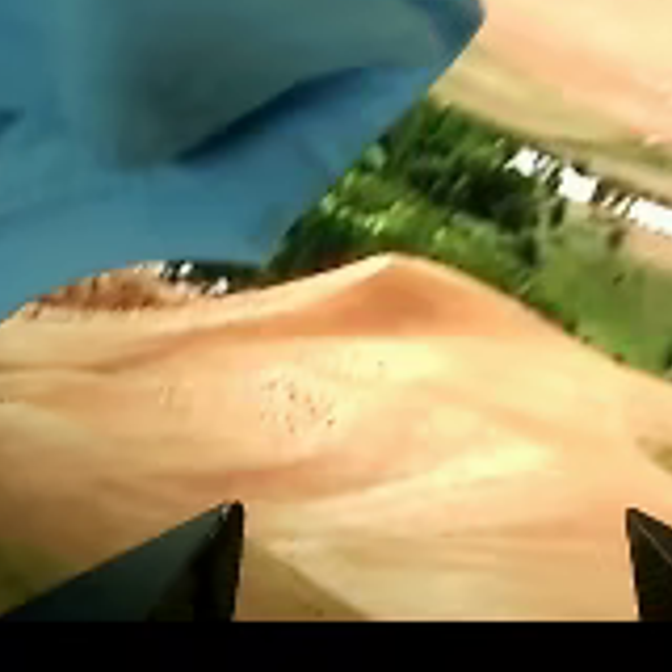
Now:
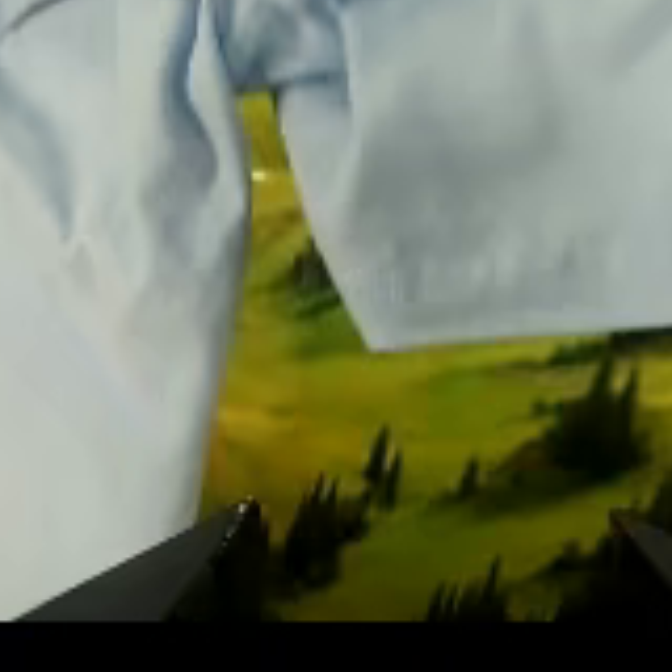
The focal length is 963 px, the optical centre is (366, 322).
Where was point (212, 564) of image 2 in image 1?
on the gripper
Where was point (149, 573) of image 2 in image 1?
on the gripper
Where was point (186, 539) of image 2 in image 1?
on the gripper
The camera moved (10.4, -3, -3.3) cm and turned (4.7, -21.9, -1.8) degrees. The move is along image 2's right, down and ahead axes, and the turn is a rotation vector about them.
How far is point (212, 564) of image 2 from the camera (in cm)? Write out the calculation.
Same point in image 1: it moves with the camera, so can't triangulate
Depth ≈ 14.1 cm
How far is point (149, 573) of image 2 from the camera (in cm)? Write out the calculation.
Same point in image 1: it moves with the camera, so can't triangulate
Depth ≈ 12.8 cm
